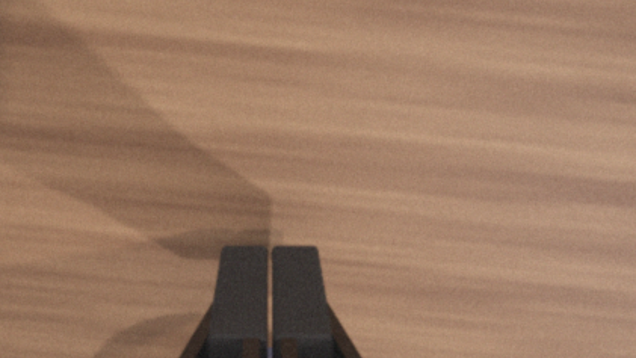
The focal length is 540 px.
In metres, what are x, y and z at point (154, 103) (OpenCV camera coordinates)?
(-0.036, -0.017, 0.116)

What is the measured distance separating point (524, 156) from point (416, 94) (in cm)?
2.9

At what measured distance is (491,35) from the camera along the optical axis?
0.115 metres

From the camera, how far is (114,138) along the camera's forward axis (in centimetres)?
11.9

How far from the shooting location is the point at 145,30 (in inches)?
4.33

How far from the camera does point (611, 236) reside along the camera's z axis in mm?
137

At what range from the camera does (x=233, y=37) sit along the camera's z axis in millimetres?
112

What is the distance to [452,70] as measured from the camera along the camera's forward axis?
0.118 m

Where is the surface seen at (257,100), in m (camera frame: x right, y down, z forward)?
(-0.013, -0.017, 0.118)

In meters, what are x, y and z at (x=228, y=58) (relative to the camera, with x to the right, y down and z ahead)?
(-0.019, -0.026, 0.113)

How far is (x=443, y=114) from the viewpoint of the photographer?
0.122m

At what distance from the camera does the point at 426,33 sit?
0.375 ft

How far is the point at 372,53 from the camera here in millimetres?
115
